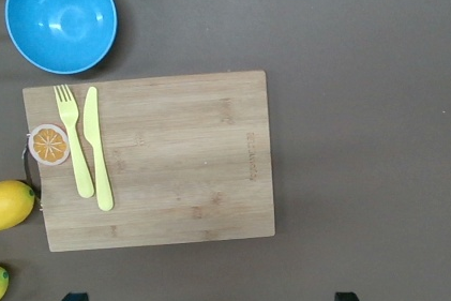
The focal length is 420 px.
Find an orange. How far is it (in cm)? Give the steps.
Pixel: (48, 143)
Edges: (48, 124), (48, 165)
Size in the image = 165 - 124 = 41 px
Real size ≈ 5.6 cm
Depth = focal length * real size / size in the image = 420 * 5.6 / 41 = 57.4 cm
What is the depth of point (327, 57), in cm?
57.3
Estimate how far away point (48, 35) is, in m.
0.537
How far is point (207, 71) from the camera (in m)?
0.572
